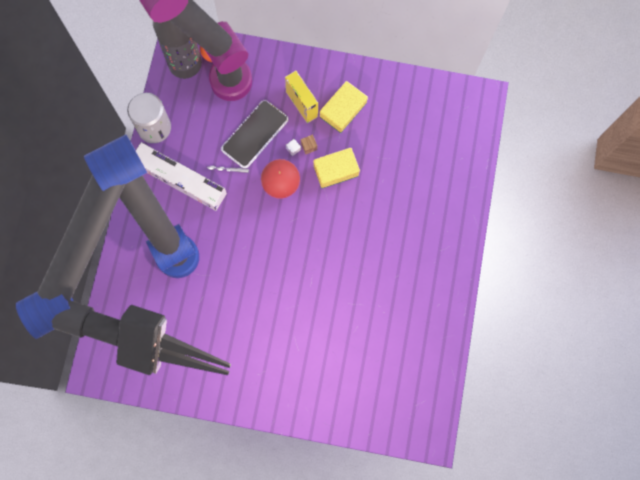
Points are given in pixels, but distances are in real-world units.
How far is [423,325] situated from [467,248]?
193 millimetres

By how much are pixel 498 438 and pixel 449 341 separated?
91.6 cm

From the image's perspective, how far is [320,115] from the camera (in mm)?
1764

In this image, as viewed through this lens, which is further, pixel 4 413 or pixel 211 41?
pixel 4 413

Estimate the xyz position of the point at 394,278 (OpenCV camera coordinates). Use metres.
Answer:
(0.158, 0.082, 1.698)

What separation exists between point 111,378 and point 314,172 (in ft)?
1.994

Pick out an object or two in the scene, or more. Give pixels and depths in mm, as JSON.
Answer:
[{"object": "phone", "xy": [254, 134], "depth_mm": 1759}]

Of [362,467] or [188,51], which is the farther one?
[362,467]

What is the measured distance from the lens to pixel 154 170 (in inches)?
67.03

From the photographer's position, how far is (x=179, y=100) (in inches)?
70.23

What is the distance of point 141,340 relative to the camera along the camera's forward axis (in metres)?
1.283

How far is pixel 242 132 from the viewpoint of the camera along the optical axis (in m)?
1.760

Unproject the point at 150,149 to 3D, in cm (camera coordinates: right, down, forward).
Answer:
(-36.2, -19.3, 171.3)

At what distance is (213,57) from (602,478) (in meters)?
1.729

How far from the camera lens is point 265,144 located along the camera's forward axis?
1754mm

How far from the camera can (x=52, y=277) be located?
1.294 meters

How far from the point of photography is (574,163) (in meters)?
2.657

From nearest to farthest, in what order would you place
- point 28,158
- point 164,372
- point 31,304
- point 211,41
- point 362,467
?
point 31,304, point 211,41, point 164,372, point 28,158, point 362,467
